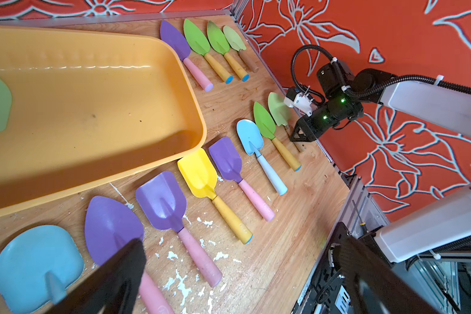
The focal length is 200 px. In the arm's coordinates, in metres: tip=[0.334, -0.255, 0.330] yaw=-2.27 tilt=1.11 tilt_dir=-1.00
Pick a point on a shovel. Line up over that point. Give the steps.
Shovel: pixel (160, 196)
Where the gripper would land: (144, 261)
Gap right in the image ≈ 0.003 m
Gap up in the image ≈ 0.091 m
Image right, in the arm's axes = (cos(yaw), sin(yaw)) = (cos(-2.27), sin(-2.27)) = (-0.644, -0.765)
Image up, in the arm's axes = (-sin(yaw), cos(yaw)) = (0.765, -0.644)
Move = gap right × image right + gap up × image up = 0.003 × (-0.644, -0.765) + 0.091 × (0.765, -0.644) = (0.068, -0.061) m
Goal = tip + move = (0.334, -0.255) + (0.068, -0.061) = (0.402, -0.316) m
Distance to move = √(0.068² + (-0.061)²) = 0.091 m
Lined up before moving (within 0.02 m)? 0.091 ≥ 0.02, so no
